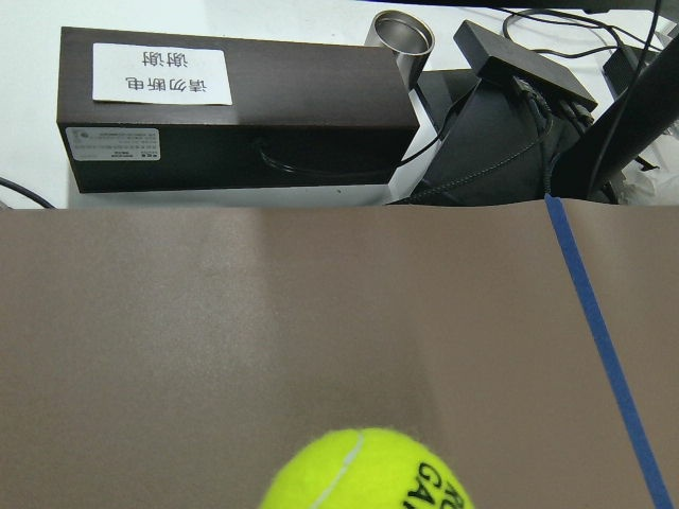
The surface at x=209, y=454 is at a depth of 0.183 m.
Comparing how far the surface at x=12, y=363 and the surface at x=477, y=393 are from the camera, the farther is the surface at x=477, y=393.
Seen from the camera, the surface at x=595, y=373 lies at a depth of 0.246 m.
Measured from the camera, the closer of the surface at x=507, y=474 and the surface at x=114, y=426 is the surface at x=114, y=426.
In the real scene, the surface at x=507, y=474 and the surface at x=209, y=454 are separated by 0.124 m, point to point.
